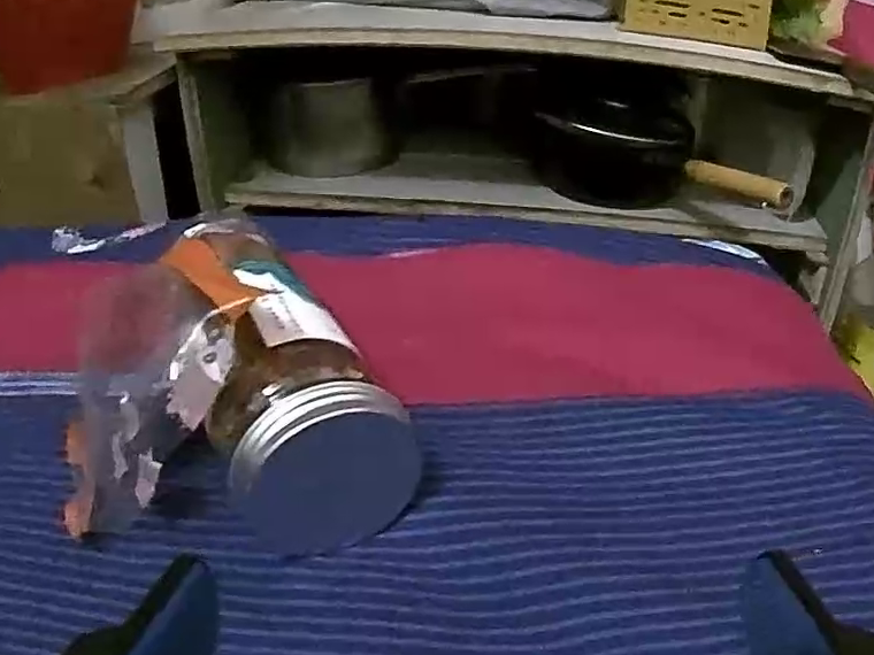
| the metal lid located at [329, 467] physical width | 0.055 meters |
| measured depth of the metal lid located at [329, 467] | 0.192 meters |
